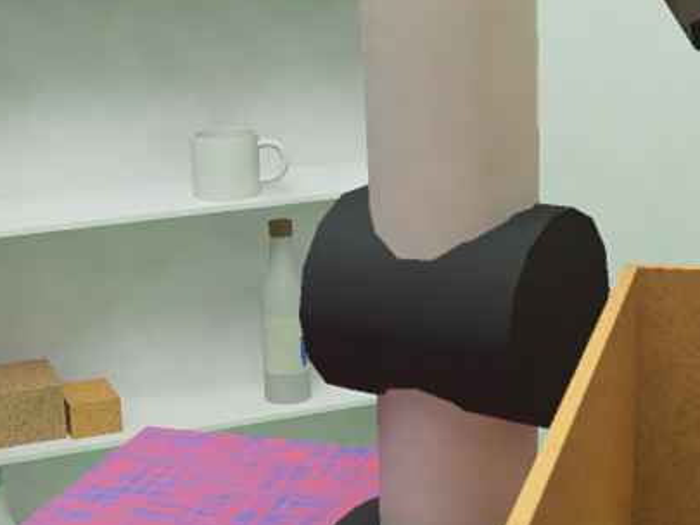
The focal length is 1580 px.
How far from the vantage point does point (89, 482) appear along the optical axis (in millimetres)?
857

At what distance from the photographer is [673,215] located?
1.92 meters

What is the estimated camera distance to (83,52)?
1.94m

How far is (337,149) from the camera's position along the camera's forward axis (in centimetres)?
208.6
